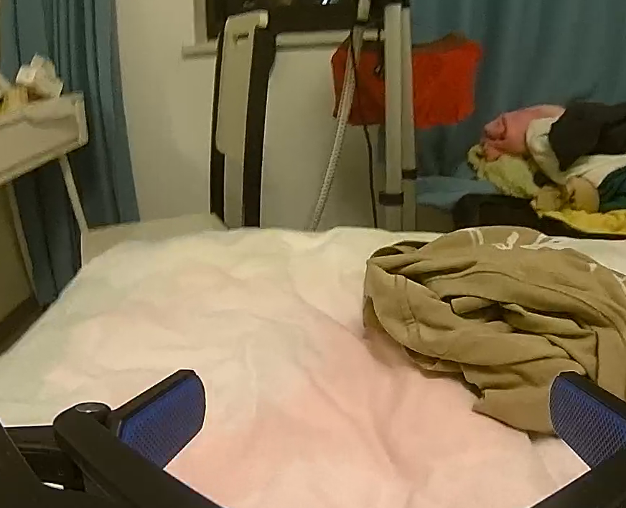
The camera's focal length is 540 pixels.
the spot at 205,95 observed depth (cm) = 174
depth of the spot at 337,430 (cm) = 33
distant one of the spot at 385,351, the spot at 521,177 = spot at 521,177
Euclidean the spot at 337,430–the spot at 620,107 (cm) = 110
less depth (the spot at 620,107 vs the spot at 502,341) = spot at 502,341
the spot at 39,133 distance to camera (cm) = 139
